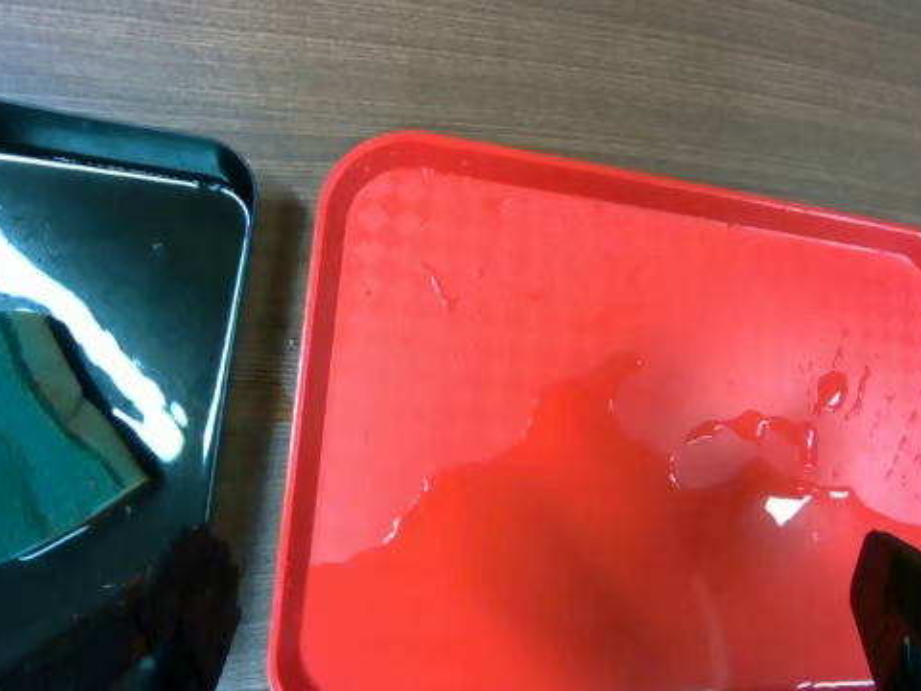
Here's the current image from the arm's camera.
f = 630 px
Figure out whether the green sponge @ (16, 432) lies left or right of the hand. Answer: left
how far ahead of the gripper tips is the green sponge @ (16, 432) along its axis
In mm, please. Roughly is fine. Don't use digits. Answer: one hundred thirty-four millimetres
